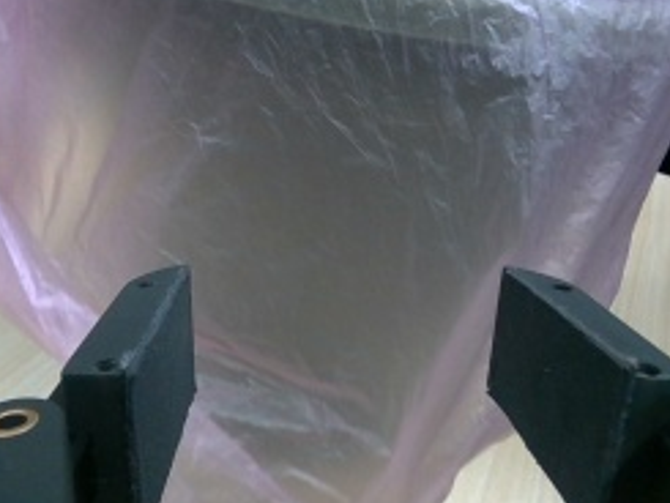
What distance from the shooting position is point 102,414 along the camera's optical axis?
0.070 metres

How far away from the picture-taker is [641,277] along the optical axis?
427mm

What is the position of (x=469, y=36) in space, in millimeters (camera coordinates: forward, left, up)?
(123, -27, 43)

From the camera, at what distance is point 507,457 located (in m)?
0.282

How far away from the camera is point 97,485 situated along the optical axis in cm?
7.2

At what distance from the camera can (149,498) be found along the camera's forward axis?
0.076 meters

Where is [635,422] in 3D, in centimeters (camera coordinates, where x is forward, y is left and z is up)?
(6.8, -3.4, -1.9)

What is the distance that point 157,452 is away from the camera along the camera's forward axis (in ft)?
0.264

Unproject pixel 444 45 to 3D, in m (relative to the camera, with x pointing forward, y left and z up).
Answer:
(0.124, -0.022, 0.042)

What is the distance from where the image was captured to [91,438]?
0.071 metres

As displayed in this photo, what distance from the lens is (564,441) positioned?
3.14 inches

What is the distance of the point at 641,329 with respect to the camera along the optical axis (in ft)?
1.236
